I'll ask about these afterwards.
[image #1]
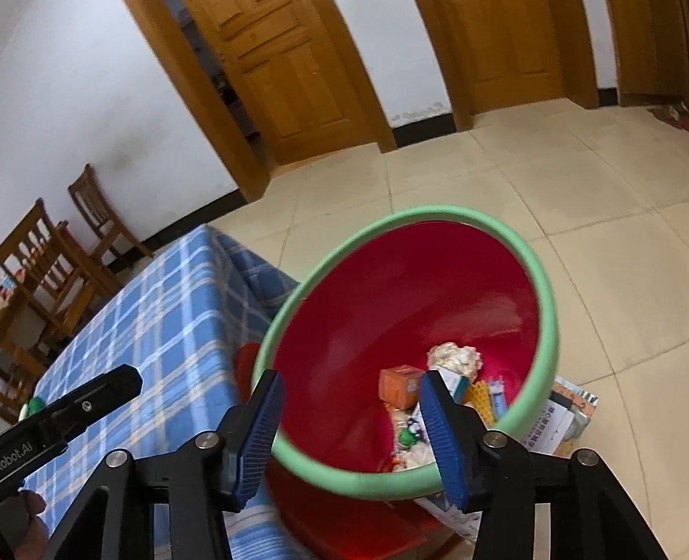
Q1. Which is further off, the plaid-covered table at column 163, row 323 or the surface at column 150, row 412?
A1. The plaid-covered table at column 163, row 323

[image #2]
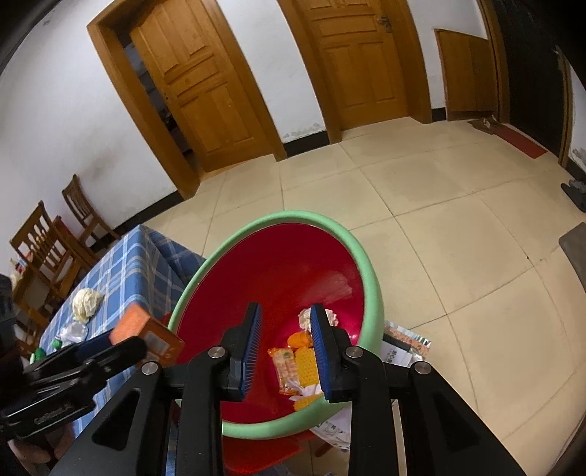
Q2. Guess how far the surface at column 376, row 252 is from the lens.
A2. 84.0 cm

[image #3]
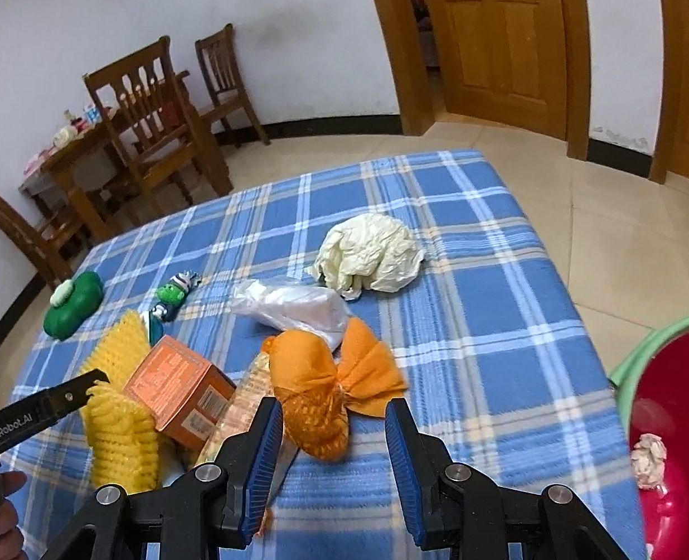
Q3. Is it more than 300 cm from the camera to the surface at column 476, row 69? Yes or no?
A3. No

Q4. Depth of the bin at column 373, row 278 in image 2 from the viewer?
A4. 17.4 cm

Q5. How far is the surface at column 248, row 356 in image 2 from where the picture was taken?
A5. 8.2 cm

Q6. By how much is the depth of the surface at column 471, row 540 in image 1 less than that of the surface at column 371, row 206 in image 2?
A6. 76.0 cm

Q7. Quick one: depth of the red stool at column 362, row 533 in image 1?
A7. 21.0 cm

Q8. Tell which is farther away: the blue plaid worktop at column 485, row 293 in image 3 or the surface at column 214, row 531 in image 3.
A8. The blue plaid worktop at column 485, row 293 in image 3

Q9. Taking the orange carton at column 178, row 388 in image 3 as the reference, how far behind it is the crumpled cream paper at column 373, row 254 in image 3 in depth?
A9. 5.4 cm

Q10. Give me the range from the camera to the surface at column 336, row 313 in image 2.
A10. 39.1 cm

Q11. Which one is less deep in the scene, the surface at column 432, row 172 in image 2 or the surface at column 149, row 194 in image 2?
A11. The surface at column 432, row 172 in image 2

